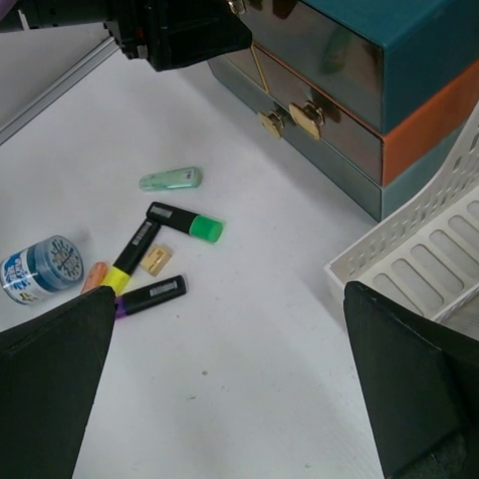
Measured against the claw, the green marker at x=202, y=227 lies left.
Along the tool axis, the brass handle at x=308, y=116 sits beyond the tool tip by 21.4 centimetres.
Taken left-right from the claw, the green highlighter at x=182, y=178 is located 6.9 centimetres left.
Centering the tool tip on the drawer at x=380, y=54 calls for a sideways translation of 8.0 centimetres right.
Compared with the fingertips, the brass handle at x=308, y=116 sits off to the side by 6.2 centimetres right.
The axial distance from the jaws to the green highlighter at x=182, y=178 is 29.9 centimetres.
